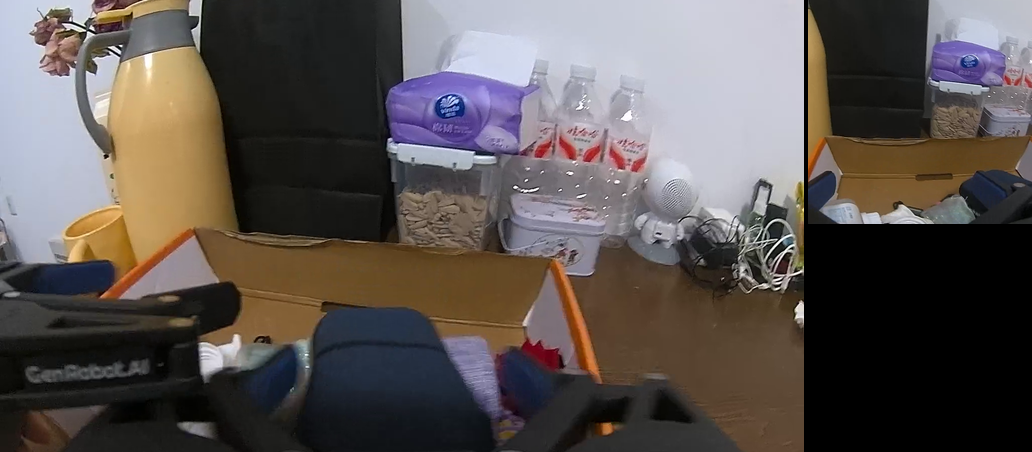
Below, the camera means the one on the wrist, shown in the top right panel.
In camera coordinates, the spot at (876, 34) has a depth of 0.371 m.
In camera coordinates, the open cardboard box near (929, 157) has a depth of 0.312 m.
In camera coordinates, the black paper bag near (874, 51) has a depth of 0.381 m.
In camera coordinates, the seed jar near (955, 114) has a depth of 0.416 m.
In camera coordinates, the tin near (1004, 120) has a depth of 0.433 m.
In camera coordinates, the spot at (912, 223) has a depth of 0.177 m.
